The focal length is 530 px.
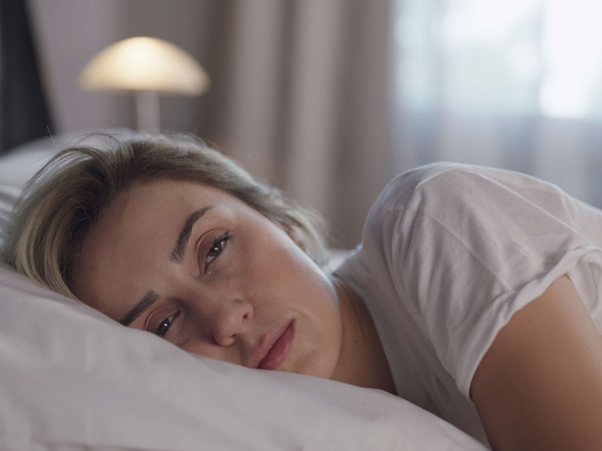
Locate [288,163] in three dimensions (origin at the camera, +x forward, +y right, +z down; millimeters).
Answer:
(2683, -65, -314)

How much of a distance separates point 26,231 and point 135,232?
179mm

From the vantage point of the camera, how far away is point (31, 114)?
225 centimetres

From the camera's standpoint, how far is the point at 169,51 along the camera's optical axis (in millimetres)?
2142

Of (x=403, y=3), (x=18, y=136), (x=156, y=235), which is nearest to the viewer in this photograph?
(x=156, y=235)

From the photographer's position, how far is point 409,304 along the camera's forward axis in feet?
2.42

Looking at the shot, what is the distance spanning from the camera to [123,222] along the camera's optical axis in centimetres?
78

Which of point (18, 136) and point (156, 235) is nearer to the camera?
point (156, 235)

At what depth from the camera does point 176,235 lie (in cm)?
76

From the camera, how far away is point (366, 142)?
8.65 feet

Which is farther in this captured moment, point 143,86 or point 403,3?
point 403,3

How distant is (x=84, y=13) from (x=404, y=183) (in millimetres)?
2316

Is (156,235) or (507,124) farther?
(507,124)

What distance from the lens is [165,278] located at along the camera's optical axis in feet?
2.40

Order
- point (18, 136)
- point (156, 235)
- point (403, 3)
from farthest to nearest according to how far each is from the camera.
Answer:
point (403, 3) → point (18, 136) → point (156, 235)

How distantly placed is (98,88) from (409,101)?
1420 millimetres

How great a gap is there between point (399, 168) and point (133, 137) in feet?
5.58

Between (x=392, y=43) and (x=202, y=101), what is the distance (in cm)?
102

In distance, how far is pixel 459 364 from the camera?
62cm

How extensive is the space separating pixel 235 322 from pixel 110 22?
245 centimetres

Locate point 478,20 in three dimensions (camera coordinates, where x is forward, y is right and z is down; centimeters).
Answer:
(246, 81, -94)

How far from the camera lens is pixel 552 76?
7.99 ft

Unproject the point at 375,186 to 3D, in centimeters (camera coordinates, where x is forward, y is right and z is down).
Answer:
(264, 37, -19)
